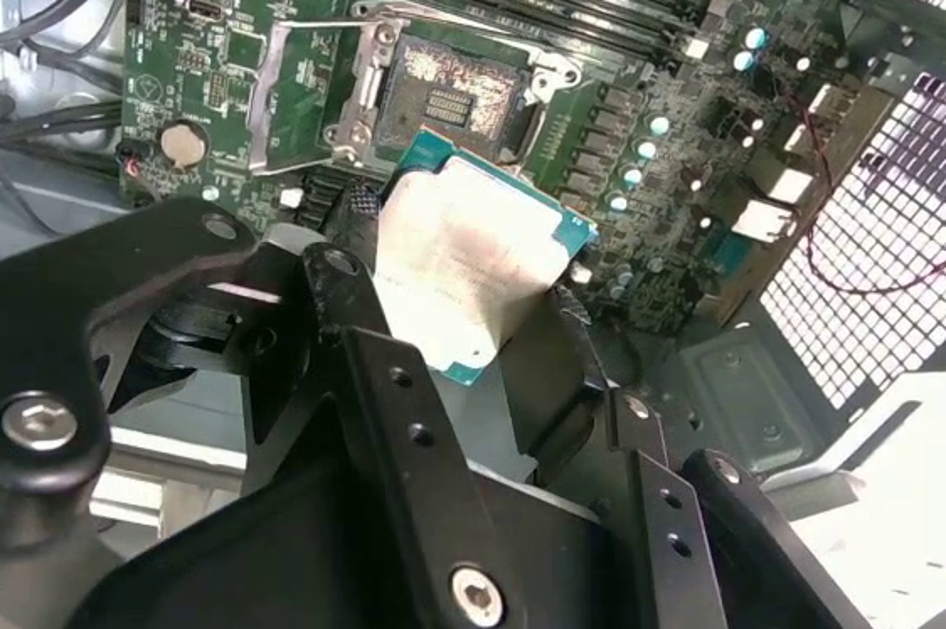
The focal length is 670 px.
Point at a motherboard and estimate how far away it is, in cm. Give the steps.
Location: (627, 58)
Edge pixels: (125, 120), (839, 120)
Size in pixels = 839 − 125 = 714 px
Actual size ≈ 31.6 cm
Distance = focal length × actual size ÷ size in pixels = 670 × 31.6 ÷ 714 = 29.7 cm
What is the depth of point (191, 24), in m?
0.282
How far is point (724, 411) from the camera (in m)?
0.284
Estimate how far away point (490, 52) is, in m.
0.284
